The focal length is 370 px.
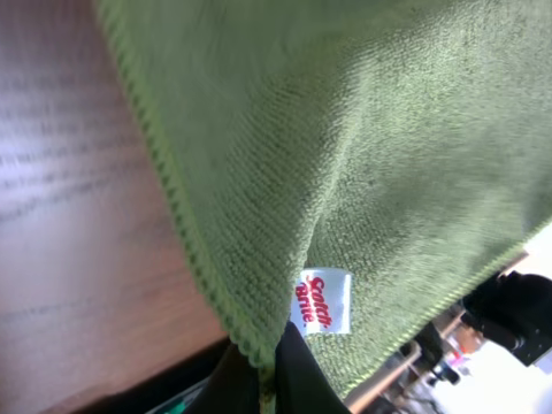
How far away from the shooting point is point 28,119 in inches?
4.25

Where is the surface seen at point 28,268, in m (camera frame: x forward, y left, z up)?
(0.144, 0.098, -0.024)

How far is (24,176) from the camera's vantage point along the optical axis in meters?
0.119

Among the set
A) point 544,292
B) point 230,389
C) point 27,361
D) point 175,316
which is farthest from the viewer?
point 544,292

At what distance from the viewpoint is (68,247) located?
0.149 metres

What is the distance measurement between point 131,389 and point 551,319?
39.8 cm

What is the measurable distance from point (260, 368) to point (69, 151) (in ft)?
0.317

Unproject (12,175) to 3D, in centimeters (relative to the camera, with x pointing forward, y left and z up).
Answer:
(11.6, 8.4, 1.0)

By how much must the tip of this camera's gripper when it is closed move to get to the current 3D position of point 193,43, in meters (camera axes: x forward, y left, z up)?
(0.011, 0.020, 0.081)

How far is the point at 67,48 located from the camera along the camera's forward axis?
10.2 centimetres

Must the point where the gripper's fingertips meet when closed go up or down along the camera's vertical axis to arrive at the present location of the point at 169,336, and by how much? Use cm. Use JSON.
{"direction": "down", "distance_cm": 5.4}

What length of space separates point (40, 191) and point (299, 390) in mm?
112

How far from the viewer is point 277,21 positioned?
12.1 centimetres

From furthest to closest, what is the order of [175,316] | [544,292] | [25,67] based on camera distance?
[544,292]
[175,316]
[25,67]

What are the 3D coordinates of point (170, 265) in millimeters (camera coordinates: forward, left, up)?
(200, 57, -31)

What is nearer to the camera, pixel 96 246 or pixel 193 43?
pixel 193 43

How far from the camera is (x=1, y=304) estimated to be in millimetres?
148

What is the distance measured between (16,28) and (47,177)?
0.161ft

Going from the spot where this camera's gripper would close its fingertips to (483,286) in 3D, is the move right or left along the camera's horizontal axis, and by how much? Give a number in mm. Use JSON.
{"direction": "right", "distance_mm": 235}

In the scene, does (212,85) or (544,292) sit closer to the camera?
(212,85)

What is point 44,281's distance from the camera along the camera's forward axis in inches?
6.03

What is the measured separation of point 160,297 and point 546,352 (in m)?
0.385

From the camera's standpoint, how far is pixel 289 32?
0.124m

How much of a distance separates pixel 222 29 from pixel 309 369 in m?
0.095

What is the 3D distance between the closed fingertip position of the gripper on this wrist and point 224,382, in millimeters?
33

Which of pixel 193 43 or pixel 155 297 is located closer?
pixel 193 43

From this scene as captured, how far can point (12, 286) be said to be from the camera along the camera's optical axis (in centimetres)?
14.5
